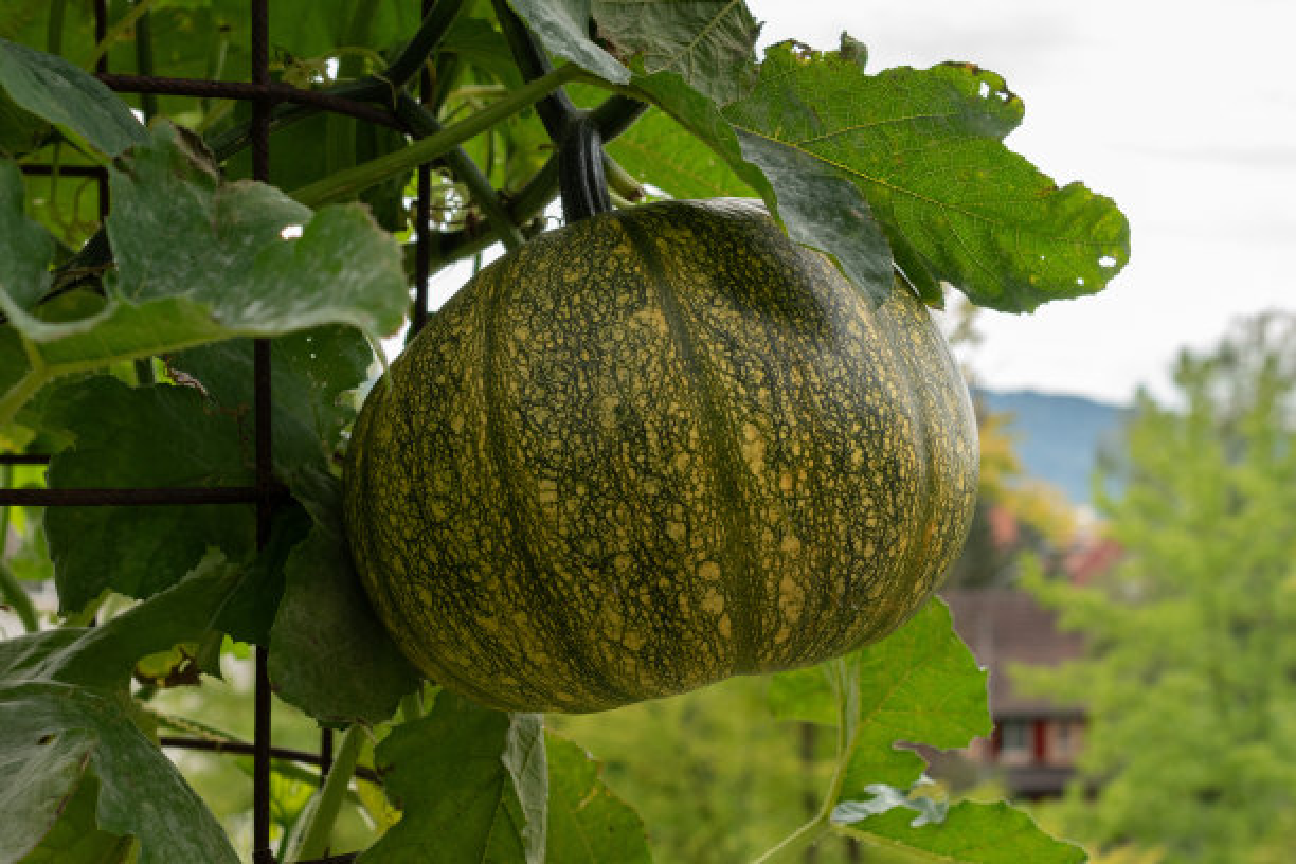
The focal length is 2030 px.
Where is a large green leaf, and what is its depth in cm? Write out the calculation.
Pixel: (928, 172)
Opposite edges: (759, 83), (1114, 274)
Apparent size = sqrt((1114 - 759)^2 + (274 - 83)^2) = 403 px
Physical size: about 17.2 cm
Distance from the camera = focal length * physical size / apparent size = 2030 * 17.2 / 403 = 86.6 cm
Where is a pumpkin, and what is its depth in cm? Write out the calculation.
Pixel: (655, 462)
Opposite edges: (350, 526), (968, 403)
Apparent size = sqrt((968 - 350)^2 + (526 - 403)^2) = 630 px
Physical size: about 26.3 cm
Distance from the camera = focal length * physical size / apparent size = 2030 * 26.3 / 630 = 84.7 cm
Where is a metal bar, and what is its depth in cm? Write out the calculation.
Pixel: (248, 94)
Opposite edges: (98, 77), (399, 121)
Apparent size = sqrt((399 - 98)^2 + (121 - 77)^2) = 304 px
Physical size: about 12.4 cm
Distance from the camera = focal length * physical size / apparent size = 2030 * 12.4 / 304 = 82.8 cm
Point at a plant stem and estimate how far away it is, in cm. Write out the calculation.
Pixel: (433, 142)
Opposite edges: (301, 202), (585, 73)
Apparent size = sqrt((585 - 301)^2 + (202 - 73)^2) = 312 px
Physical size: about 13.5 cm
Distance from the camera = focal length * physical size / apparent size = 2030 * 13.5 / 312 = 87.8 cm
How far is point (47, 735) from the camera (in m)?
0.760
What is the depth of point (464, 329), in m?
0.868
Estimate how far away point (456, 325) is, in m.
0.873
